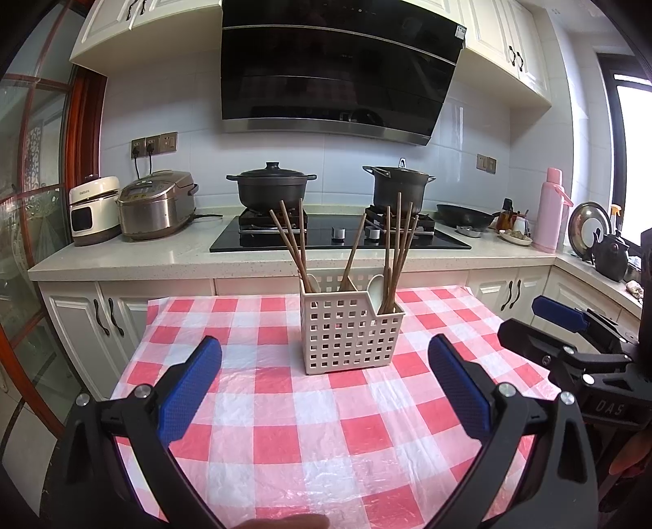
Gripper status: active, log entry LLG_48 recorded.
Question: Could you check which is nearer to the camera, the white spoon at pixel (376, 287) or the rice cooker at pixel (157, 205)? Answer in a sentence.
Answer: That would be the white spoon.

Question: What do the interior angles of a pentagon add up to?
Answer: The interior angles of a pentagon add up to 540 degrees.

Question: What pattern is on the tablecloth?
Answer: Red and white checks

Question: Depth to the white perforated caddy at pixel (351, 332), please. Tell me briefly.
Answer: Approximately 0.342 meters.

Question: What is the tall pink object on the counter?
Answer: Thermos

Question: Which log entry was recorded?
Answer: LLG_48

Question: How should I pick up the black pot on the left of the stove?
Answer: Hold it by both side handles and keep it level, using heat protection in case it is hot.

